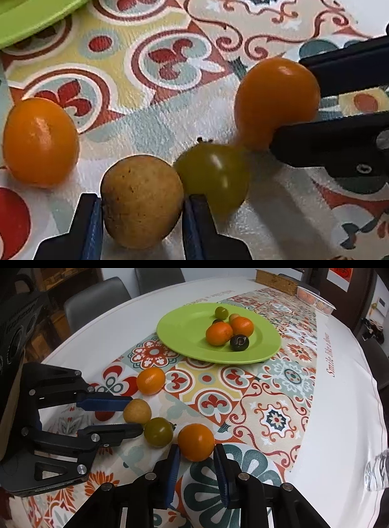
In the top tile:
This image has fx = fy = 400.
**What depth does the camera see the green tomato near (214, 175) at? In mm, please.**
129 mm

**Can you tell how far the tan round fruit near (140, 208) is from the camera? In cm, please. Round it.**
11 cm

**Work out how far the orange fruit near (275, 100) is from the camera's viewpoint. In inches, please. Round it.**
5 in

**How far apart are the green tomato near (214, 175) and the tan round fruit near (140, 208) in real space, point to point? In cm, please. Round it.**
3 cm

